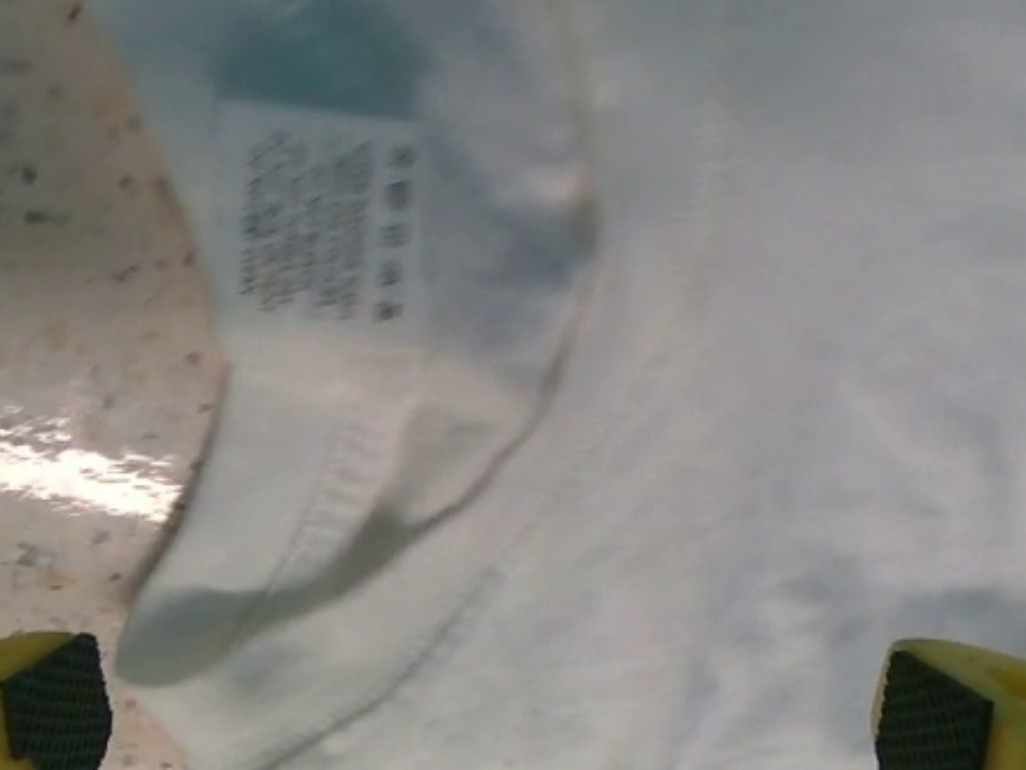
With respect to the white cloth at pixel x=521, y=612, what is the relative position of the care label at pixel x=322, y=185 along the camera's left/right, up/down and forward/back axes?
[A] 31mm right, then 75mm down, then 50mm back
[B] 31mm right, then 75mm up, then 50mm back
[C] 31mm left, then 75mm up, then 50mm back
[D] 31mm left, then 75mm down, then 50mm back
[C] 31mm left, then 75mm up, then 50mm back
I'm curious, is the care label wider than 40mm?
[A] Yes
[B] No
[B] No
